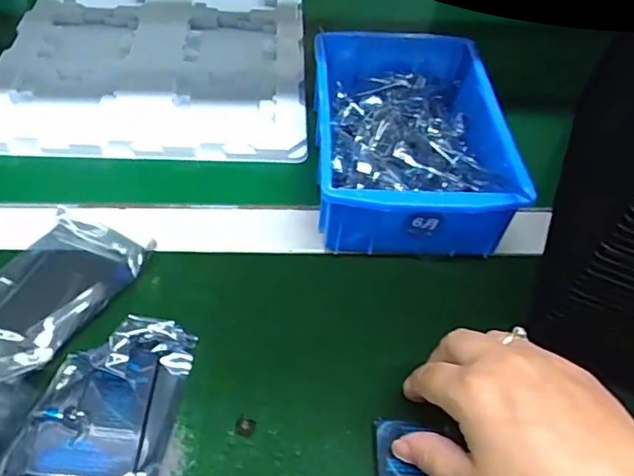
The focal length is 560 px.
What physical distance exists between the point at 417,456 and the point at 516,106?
15.27 inches

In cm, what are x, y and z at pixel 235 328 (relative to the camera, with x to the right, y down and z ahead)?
(-5.2, 5.8, 36.0)

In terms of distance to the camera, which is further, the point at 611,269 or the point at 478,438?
the point at 611,269

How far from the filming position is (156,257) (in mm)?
382

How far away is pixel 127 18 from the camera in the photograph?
1.886 feet

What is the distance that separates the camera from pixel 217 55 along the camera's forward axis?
1.777 feet

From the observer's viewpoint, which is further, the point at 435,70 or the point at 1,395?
the point at 435,70

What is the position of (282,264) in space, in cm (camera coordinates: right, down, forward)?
(-2.4, 1.9, 39.3)

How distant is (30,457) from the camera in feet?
0.922

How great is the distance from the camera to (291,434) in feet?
1.026

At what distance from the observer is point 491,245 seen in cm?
39.4

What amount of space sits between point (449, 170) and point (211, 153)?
18.8 centimetres

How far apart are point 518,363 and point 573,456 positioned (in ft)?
0.146

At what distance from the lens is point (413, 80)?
0.470m

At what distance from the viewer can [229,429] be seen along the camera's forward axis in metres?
0.311

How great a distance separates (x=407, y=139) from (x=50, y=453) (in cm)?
30.9

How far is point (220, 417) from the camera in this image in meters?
0.316

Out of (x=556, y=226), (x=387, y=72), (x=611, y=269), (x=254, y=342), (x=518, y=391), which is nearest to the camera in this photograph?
(x=518, y=391)

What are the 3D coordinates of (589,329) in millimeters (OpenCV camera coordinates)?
(273, 92, 587)

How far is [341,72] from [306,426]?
0.293 m

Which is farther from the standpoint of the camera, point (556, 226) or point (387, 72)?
point (387, 72)

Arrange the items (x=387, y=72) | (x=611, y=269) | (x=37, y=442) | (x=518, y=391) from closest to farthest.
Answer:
(x=518, y=391) < (x=37, y=442) < (x=387, y=72) < (x=611, y=269)

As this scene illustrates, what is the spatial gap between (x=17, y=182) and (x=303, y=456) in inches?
13.15
